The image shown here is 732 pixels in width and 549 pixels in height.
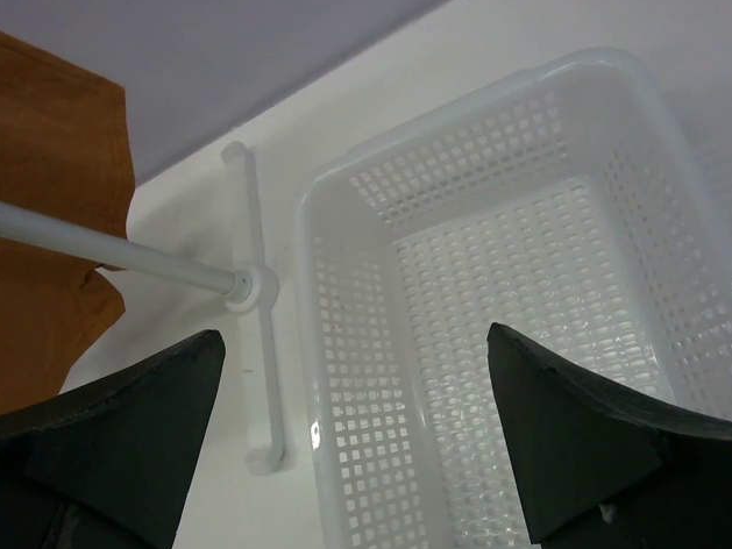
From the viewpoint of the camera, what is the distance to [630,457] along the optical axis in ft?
0.219

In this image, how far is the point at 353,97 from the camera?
0.514 metres

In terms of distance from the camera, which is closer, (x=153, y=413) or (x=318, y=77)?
(x=153, y=413)

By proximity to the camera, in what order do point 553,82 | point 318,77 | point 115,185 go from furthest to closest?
1. point 318,77
2. point 115,185
3. point 553,82

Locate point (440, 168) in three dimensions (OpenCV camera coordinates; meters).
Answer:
(0.058, -0.083, 0.361)

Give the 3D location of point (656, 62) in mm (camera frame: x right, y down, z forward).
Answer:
(238, -174, 371)

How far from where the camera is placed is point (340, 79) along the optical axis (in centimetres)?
53.1

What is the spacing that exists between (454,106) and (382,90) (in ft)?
0.639

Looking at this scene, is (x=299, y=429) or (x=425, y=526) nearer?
(x=425, y=526)

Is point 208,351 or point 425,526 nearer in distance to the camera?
point 208,351

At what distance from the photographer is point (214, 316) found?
530mm

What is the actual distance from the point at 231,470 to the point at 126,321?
26.3cm

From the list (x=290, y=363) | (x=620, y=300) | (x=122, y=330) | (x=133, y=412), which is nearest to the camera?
(x=133, y=412)

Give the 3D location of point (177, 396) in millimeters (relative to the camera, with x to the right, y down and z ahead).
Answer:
(-47, 30, 114)

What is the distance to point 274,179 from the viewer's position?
0.538 m

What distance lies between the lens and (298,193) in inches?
14.71

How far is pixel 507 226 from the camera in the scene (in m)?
0.390

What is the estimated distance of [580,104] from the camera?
1.015 feet

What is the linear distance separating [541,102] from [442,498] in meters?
0.303

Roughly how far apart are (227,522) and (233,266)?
0.880 ft

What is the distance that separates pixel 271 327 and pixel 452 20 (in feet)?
1.222

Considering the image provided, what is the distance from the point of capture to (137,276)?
2.017 ft
